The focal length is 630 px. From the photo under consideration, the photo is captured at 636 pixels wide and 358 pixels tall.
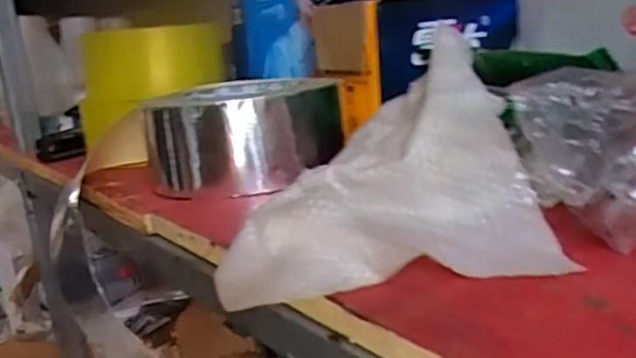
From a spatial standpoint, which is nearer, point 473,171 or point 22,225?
point 473,171

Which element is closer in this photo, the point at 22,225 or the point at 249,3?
the point at 249,3

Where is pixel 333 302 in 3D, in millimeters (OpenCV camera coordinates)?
(5, 41, 207)

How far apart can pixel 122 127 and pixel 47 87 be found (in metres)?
0.48

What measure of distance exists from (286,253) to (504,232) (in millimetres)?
81

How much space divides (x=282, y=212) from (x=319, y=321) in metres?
0.05

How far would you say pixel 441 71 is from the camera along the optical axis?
0.26 metres

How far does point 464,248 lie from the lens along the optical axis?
0.740 feet

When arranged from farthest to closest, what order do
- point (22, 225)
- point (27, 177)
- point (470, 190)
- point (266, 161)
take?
point (22, 225), point (27, 177), point (266, 161), point (470, 190)

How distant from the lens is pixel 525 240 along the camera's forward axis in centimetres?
23.0

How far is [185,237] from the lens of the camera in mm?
293

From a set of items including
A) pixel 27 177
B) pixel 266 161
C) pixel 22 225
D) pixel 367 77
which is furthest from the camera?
pixel 22 225

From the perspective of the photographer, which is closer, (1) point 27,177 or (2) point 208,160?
(2) point 208,160

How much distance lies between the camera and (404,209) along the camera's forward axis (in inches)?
9.65

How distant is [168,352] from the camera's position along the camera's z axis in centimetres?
65.4

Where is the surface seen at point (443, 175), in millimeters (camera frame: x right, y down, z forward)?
(49, -1, 246)

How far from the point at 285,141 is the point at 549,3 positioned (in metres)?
0.20

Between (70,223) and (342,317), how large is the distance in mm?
221

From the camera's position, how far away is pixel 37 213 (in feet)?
1.92

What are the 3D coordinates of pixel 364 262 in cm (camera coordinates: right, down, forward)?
(1.6, 2.9, 21.7)

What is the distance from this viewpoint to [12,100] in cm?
61.9

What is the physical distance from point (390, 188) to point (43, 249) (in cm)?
43.5

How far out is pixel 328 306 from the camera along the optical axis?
0.21 m
